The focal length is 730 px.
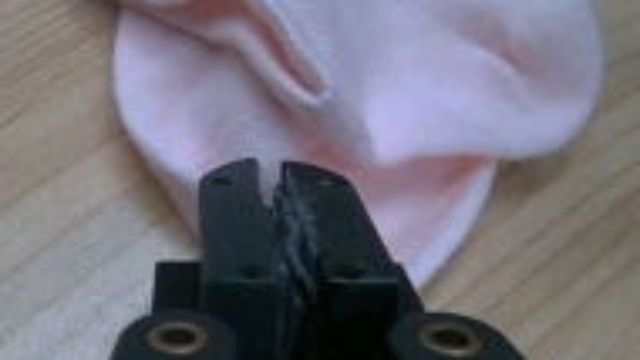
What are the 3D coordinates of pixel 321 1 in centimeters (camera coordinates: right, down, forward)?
(0.0, -2.7, 11.4)

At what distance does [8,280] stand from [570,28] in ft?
0.342

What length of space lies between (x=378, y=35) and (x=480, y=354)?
0.071 m

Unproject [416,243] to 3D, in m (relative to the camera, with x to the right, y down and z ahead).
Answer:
(0.015, 0.010, 0.119)

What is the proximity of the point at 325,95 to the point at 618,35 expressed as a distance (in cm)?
9.7

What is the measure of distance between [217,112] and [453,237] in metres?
0.045

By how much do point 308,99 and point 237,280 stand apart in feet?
0.133

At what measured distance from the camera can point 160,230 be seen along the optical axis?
0.111m

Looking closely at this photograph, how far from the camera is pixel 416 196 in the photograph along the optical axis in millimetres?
126

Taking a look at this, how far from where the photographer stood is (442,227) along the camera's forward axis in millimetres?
126

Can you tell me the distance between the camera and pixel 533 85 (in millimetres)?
139

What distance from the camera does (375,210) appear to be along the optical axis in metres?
0.115

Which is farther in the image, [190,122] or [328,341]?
[190,122]

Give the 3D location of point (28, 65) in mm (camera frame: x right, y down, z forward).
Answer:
(-49, -20, 119)

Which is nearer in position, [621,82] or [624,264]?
[624,264]

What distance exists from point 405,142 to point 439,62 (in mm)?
28

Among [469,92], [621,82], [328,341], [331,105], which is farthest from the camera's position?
[621,82]

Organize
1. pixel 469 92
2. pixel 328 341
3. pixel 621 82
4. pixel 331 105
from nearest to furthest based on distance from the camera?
1. pixel 328 341
2. pixel 331 105
3. pixel 469 92
4. pixel 621 82

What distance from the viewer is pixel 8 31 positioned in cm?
12.1

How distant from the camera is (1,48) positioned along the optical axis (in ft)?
0.391

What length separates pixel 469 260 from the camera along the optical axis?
0.129 meters

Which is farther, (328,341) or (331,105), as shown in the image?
(331,105)

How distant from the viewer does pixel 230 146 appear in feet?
0.356
